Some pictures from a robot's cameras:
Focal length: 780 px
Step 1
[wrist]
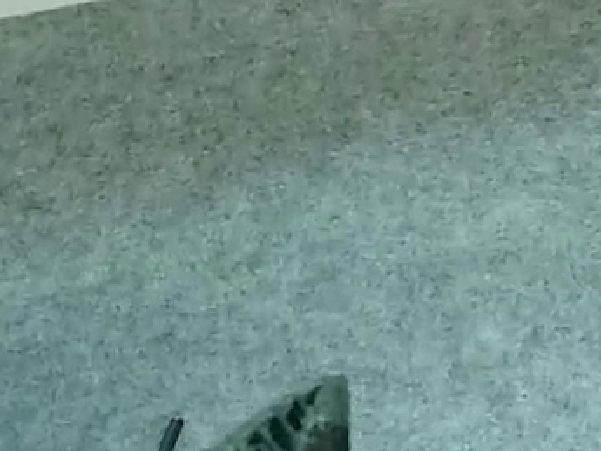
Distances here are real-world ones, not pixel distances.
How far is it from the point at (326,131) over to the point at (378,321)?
9.2cm
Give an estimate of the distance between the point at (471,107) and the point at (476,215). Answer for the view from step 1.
5.5cm
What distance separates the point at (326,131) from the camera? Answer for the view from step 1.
35.5cm
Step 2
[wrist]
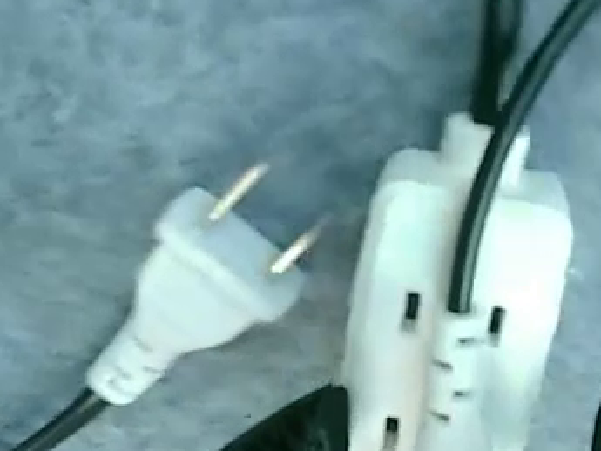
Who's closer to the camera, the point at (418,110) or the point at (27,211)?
The point at (418,110)
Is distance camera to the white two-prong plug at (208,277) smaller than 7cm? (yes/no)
No
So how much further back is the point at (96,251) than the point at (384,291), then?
2.5cm
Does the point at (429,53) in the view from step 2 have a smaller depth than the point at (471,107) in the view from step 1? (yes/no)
Yes
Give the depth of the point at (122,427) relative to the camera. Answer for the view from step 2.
16.1cm
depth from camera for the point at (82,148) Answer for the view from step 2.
13.7cm
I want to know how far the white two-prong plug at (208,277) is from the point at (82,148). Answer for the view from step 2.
3.0cm
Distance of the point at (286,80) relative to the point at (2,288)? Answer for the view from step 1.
14.7cm
